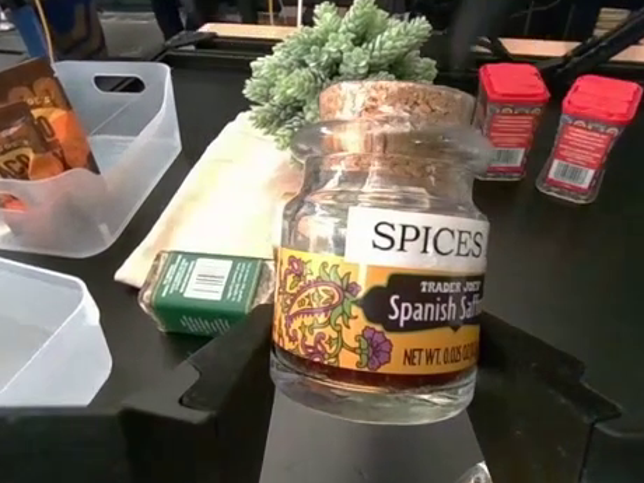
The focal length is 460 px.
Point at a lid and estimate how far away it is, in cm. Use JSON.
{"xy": [511, 80], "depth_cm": 37.9}
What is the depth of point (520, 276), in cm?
32.6
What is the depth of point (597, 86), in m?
0.361
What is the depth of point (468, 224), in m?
0.080
